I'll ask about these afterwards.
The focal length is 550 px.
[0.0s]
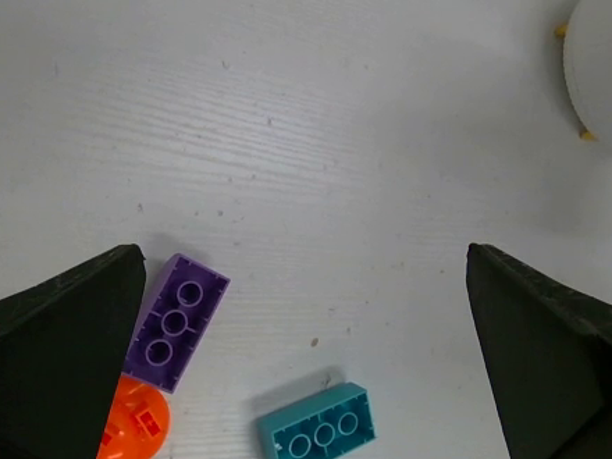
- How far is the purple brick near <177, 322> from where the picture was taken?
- 0.282 meters
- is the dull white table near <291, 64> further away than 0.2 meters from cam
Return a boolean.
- true
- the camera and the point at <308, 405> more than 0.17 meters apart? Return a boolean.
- true
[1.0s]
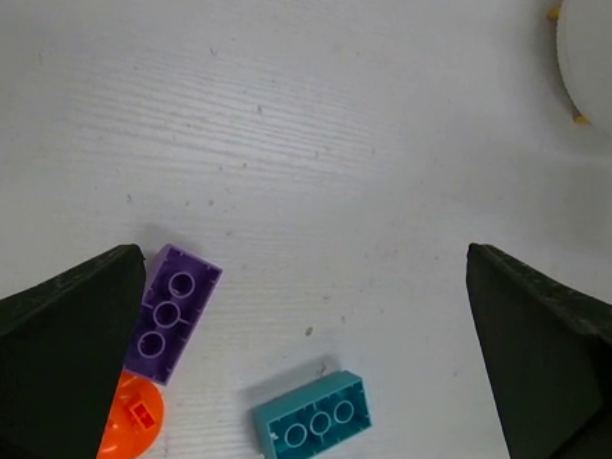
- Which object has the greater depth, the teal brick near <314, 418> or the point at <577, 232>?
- the point at <577, 232>
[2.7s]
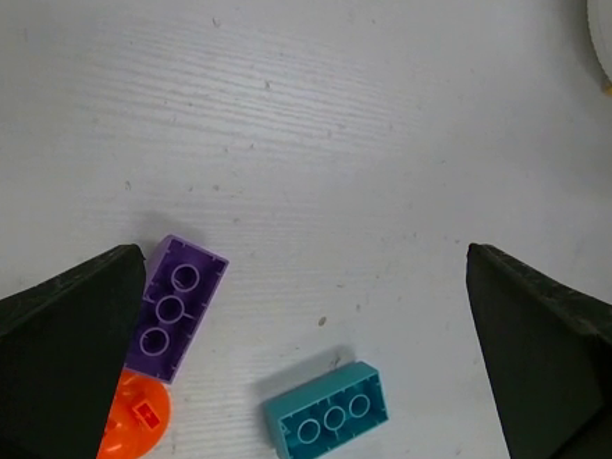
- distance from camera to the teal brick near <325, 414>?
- 0.298 meters
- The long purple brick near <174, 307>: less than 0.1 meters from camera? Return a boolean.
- false
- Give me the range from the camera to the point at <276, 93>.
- 0.292 meters
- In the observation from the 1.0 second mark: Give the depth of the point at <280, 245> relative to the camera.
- 0.324 meters
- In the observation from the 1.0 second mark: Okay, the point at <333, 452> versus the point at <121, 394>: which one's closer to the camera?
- the point at <121, 394>
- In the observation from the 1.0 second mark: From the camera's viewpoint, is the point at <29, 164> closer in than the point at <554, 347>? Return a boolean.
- false
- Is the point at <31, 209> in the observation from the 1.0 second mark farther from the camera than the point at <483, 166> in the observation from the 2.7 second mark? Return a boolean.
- false
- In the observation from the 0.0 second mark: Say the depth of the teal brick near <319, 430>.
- 0.324 meters
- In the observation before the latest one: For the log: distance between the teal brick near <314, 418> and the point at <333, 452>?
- 0.038 meters
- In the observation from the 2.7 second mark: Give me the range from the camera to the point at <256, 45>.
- 0.285 meters
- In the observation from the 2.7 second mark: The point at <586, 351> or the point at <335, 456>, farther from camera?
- the point at <335, 456>
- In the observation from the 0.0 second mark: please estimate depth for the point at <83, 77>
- 0.274 meters
